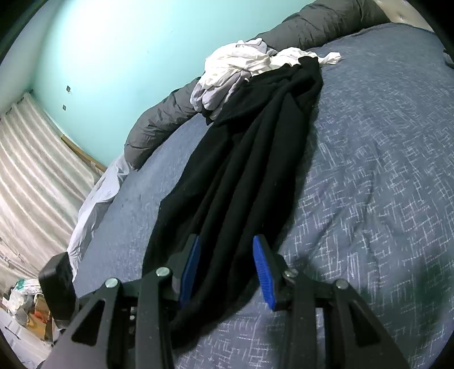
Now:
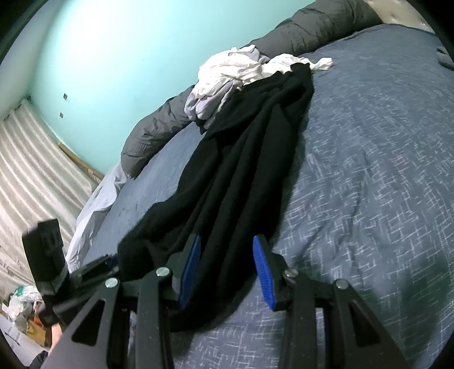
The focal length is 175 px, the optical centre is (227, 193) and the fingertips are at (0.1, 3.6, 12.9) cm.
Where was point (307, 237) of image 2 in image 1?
[322, 224]
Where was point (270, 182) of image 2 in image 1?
[284, 169]
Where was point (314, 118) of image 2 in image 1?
[325, 109]
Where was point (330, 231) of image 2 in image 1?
[345, 218]
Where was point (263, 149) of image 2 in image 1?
[276, 135]
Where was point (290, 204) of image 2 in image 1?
[304, 191]
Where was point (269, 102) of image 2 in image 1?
[280, 92]
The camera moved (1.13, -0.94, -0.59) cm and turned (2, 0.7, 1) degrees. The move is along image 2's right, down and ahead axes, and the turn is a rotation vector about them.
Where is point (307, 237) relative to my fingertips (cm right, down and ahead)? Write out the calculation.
Same point in image 1: (322, 224)
Lens distortion: too large to triangulate
Depth by eye: about 14.9 cm
Right of the camera: about 7.6 cm
Down from the camera: about 4.2 cm
From the fingertips = (right, down, depth) - fingertips = (7.6, 4.2, 14.9) - (0.1, 3.6, 12.9) = (7.5, 0.6, 2.0) cm
If I closed now, would that point be between the fingertips? no
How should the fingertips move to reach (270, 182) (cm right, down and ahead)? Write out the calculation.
Same point in image 1: (284, 169)
Lens distortion: too large to triangulate
Depth by eye: about 18.1 cm
Right of the camera: about 4.6 cm
Down from the camera: about -1.1 cm
From the fingertips = (right, down, depth) - fingertips = (4.6, -1.1, 18.1) - (0.1, 3.6, 12.9) = (4.5, -4.7, 5.2) cm
If I closed now, would that point be between the fingertips? no
